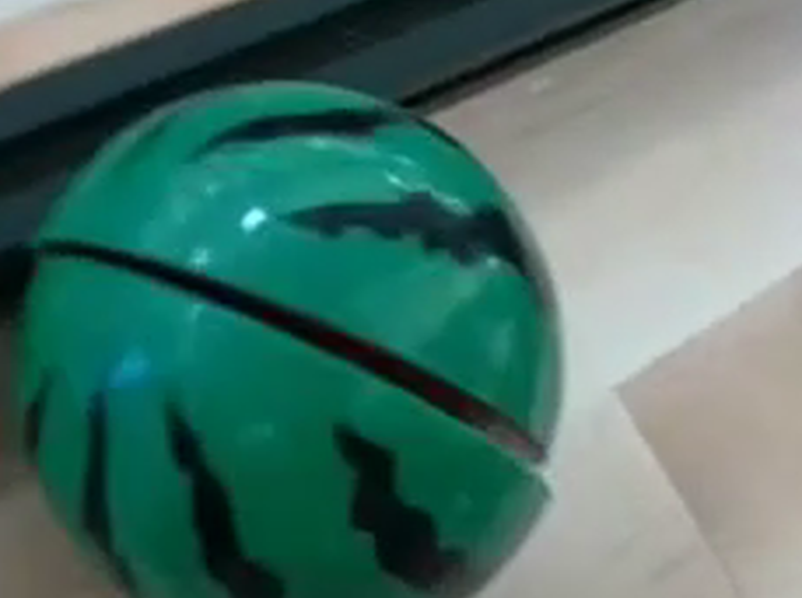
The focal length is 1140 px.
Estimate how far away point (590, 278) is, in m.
0.187
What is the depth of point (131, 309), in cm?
10.9
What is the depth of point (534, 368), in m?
0.117
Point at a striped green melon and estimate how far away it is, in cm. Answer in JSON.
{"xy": [288, 361], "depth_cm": 10.5}
